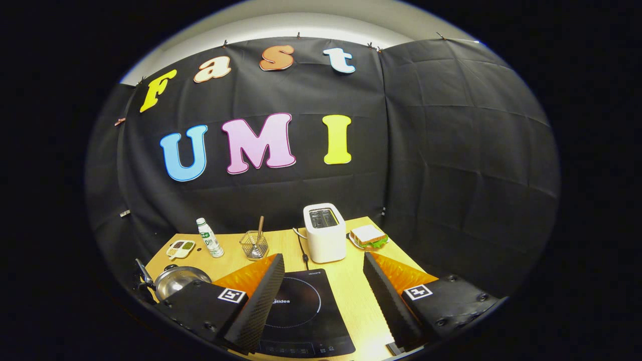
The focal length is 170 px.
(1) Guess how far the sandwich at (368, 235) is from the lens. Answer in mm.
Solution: 565 millimetres.
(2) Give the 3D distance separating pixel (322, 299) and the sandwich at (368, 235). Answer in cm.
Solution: 33.4 centimetres.
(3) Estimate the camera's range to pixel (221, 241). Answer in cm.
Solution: 65.2 centimetres.
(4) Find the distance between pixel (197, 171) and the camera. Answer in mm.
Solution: 684 millimetres.
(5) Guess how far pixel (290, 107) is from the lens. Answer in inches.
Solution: 30.6 inches.
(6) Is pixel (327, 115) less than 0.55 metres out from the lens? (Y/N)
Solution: N.
